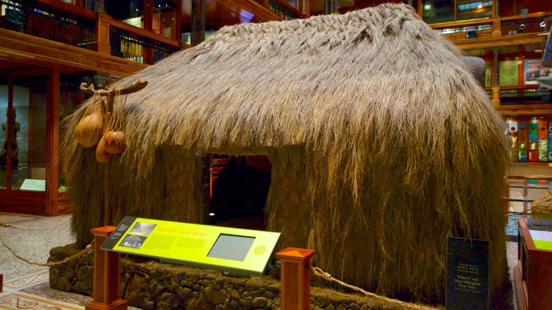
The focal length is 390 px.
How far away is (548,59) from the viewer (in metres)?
7.24

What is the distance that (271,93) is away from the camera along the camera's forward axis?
11.9 feet

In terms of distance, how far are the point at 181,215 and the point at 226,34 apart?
9.81 feet

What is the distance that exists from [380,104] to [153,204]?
236 cm

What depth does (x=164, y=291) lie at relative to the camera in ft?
11.9

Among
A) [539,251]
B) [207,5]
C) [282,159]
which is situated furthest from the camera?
[207,5]

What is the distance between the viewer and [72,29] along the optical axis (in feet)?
28.2

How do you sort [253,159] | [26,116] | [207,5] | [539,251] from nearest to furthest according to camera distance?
[539,251] < [253,159] < [26,116] < [207,5]

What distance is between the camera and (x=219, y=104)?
3705mm

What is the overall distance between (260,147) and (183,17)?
11.0 m

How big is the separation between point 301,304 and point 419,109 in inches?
65.2

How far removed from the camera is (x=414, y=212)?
113 inches

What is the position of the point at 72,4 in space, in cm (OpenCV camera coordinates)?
(-426, -316, 813)

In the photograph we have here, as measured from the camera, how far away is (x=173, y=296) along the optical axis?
3.57 metres

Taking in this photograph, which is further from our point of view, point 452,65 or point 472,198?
point 452,65

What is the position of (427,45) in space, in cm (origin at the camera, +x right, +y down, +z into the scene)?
(152, -110, 391)

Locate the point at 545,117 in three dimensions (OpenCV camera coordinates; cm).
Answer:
(960, -136, 1387)

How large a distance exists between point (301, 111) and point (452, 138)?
120 centimetres

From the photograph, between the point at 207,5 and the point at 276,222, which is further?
the point at 207,5

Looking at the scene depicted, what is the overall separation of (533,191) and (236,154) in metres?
4.99

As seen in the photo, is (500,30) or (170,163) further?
(500,30)

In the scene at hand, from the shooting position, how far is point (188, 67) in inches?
196

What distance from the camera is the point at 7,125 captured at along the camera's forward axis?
8656 millimetres
